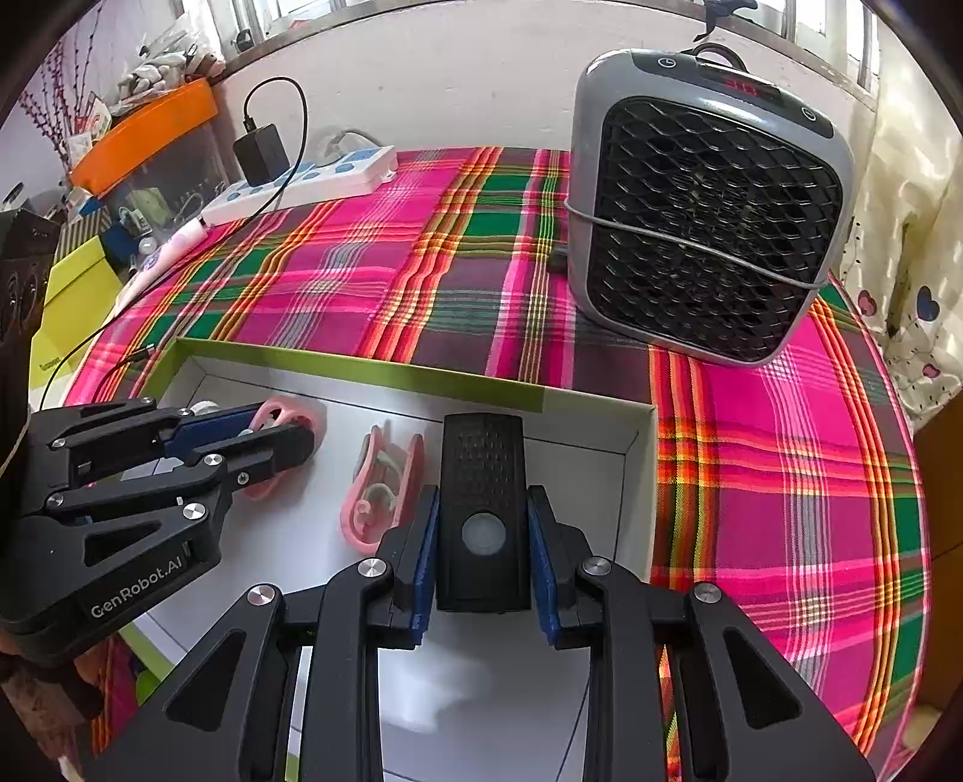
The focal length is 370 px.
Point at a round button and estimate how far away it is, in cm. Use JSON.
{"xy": [484, 535], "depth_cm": 10.1}
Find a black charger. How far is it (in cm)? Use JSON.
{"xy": [262, 154], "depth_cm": 27.6}
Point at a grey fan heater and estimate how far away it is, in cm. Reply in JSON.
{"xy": [705, 205], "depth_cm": 9.7}
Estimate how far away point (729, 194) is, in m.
0.088
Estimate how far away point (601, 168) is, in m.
0.106
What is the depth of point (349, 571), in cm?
7.5
